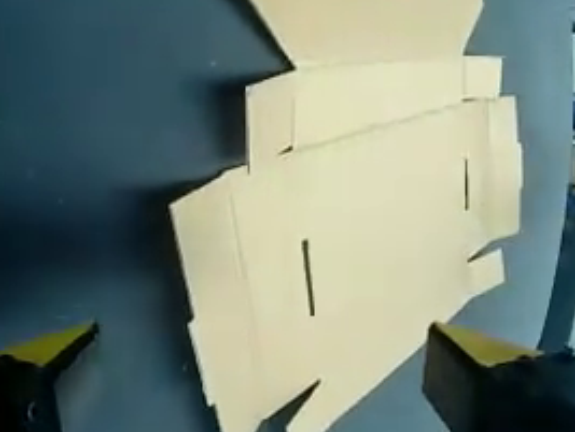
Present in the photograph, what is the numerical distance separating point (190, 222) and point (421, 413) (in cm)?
31.8

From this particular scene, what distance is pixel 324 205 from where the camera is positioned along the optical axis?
23.8 cm

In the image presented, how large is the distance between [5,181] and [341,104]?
0.169m

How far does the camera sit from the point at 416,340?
342 mm

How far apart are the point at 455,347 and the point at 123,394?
139mm

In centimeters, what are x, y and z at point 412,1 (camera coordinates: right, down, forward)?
(8.6, -14.3, 27.3)

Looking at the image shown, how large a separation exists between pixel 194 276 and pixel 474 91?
0.290 meters

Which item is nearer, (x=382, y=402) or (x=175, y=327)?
(x=175, y=327)

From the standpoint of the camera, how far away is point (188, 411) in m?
0.198

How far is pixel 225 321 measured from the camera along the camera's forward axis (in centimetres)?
19.7

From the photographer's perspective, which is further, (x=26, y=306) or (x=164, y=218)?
(x=164, y=218)

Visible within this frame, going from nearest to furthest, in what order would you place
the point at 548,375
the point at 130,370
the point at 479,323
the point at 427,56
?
the point at 548,375 → the point at 130,370 → the point at 427,56 → the point at 479,323

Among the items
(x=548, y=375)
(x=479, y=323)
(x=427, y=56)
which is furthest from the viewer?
(x=479, y=323)

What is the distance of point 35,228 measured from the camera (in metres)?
0.139

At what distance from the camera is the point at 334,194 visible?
0.799ft

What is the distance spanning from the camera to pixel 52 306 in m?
0.147

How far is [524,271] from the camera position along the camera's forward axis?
1.787ft

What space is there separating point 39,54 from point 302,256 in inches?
6.17

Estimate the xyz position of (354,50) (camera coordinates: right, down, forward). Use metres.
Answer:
(0.038, -0.091, 0.238)

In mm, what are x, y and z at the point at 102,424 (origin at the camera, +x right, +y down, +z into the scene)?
(-76, 90, 167)

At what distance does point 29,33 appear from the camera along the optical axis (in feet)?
0.409

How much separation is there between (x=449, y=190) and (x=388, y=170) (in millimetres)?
89

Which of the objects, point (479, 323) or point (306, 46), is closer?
point (306, 46)
